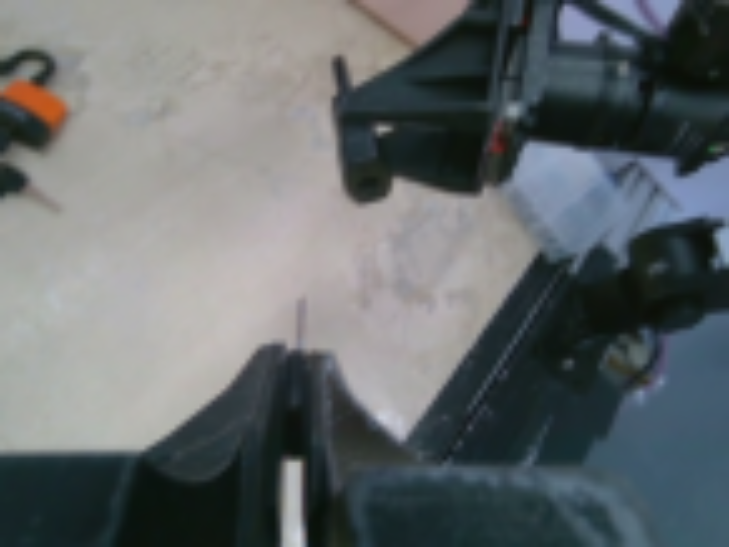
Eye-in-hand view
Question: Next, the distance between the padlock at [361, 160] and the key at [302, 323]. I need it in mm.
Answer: Estimated: 178 mm.

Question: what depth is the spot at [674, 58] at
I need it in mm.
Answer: About 259 mm.

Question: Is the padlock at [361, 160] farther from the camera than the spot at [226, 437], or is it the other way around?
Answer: The padlock at [361, 160] is farther.

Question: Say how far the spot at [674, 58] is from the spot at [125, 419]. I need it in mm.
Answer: It's about 386 mm.

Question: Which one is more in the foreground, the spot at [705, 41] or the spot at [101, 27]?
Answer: the spot at [705, 41]

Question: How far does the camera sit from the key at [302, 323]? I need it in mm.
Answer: It's roughly 408 mm from the lens.

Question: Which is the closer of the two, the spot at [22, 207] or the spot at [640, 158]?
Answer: Going with the spot at [22, 207].

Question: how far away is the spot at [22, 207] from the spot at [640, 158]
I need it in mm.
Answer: Best guess: 767 mm.

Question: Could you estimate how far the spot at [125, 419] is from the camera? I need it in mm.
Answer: About 322 mm.

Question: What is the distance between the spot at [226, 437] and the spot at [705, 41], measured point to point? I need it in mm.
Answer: They're about 277 mm apart.

